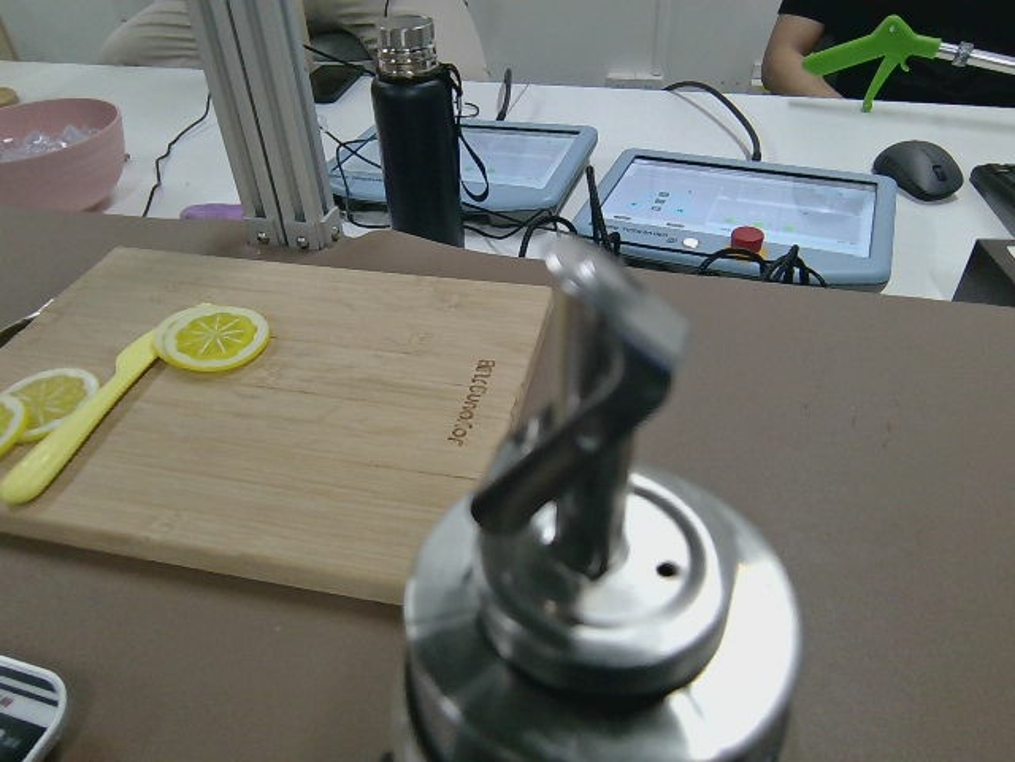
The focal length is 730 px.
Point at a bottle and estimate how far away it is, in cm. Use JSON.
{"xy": [414, 99], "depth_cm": 61.3}
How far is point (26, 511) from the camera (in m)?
0.346
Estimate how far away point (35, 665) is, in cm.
30.2
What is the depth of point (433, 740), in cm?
16.9
